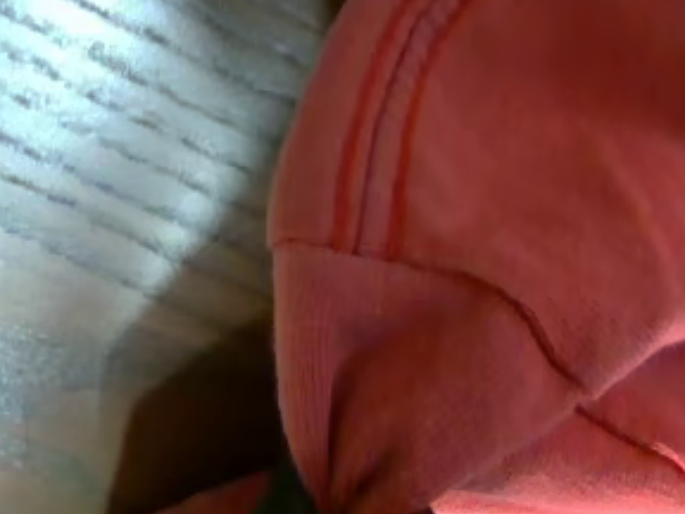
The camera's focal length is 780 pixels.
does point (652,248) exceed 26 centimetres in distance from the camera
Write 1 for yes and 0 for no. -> 0
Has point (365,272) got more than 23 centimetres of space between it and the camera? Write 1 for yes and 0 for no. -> 0
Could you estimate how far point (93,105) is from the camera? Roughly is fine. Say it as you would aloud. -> eleven centimetres
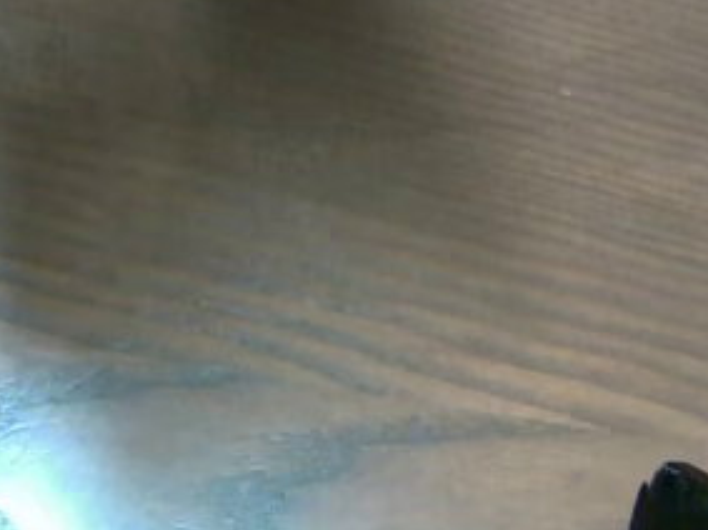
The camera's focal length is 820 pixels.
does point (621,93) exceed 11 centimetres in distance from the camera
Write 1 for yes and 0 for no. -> 1
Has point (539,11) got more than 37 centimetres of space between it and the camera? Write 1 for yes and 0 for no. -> 0
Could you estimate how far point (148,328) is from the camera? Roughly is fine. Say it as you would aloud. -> twenty-two centimetres
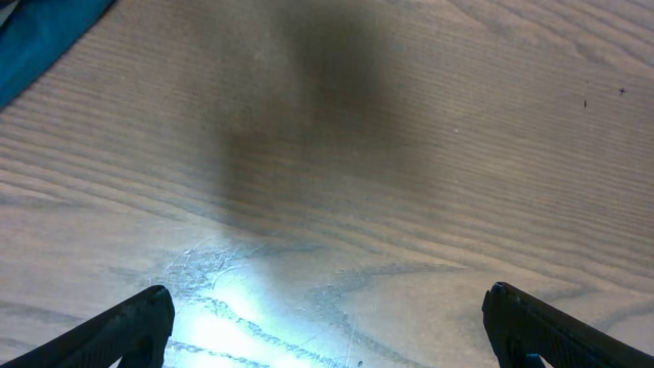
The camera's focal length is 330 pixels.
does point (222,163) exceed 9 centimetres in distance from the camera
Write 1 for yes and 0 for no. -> 1
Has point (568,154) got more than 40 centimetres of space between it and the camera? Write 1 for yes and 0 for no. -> 0
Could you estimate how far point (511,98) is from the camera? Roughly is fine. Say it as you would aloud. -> twenty-five centimetres
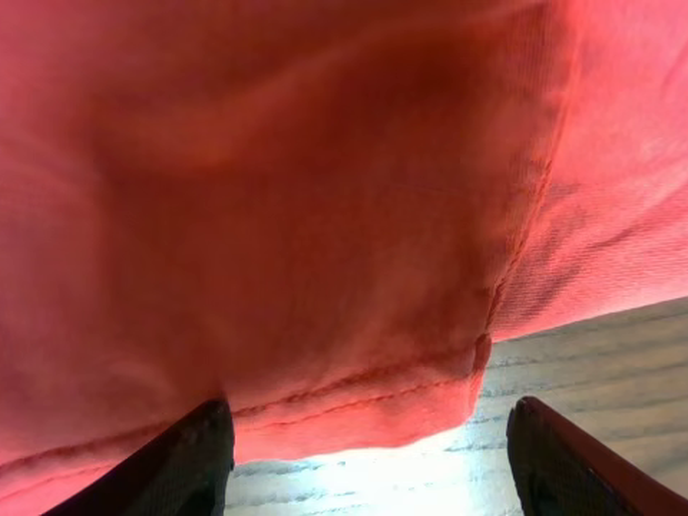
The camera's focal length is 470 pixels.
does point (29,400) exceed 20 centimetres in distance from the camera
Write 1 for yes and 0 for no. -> 0
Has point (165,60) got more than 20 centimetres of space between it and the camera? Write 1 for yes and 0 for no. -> 0
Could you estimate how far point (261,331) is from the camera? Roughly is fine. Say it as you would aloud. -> eleven centimetres
